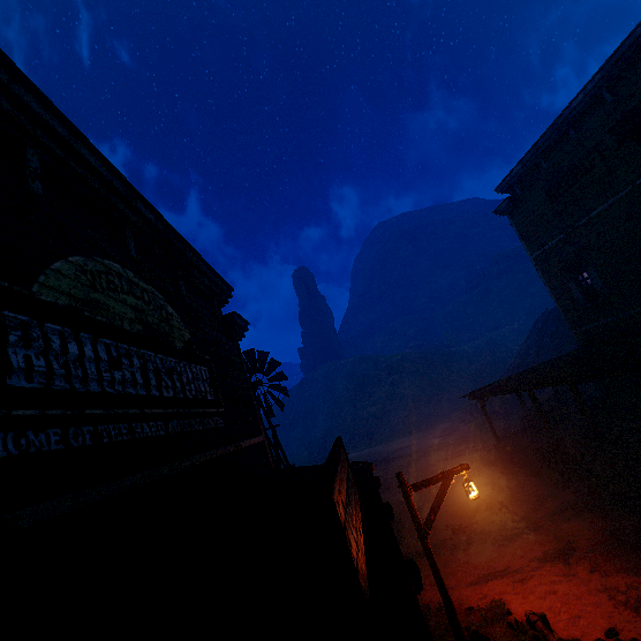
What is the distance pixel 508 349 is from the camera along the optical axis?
57659 millimetres

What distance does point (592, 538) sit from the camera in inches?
390

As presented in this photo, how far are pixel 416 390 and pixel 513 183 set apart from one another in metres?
36.5

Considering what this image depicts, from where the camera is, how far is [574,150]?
14.7 m

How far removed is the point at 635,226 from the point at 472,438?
19.7 m

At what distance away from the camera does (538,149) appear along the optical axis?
1596 centimetres

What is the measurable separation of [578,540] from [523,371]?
9.63 m

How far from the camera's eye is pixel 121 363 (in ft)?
13.6

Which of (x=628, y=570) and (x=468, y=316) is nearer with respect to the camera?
(x=628, y=570)

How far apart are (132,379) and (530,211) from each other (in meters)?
19.1

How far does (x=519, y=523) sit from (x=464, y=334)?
71359mm

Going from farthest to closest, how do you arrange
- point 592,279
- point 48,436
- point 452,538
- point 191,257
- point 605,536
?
point 592,279, point 452,538, point 605,536, point 191,257, point 48,436

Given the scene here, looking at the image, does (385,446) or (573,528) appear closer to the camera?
(573,528)

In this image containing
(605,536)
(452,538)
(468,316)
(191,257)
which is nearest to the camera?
(191,257)

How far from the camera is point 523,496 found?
46.7 ft

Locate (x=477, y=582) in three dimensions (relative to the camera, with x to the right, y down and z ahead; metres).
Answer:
(4.00, 6.67, 9.73)

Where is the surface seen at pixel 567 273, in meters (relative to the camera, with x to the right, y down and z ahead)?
(11.07, -2.11, 16.78)

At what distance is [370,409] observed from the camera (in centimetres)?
5266

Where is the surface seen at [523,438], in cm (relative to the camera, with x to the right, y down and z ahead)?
(1005, 582, 1873)

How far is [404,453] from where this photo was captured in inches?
1281

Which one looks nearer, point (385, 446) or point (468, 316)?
point (385, 446)

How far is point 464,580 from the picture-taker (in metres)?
10.0

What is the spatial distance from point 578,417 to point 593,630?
14.7m
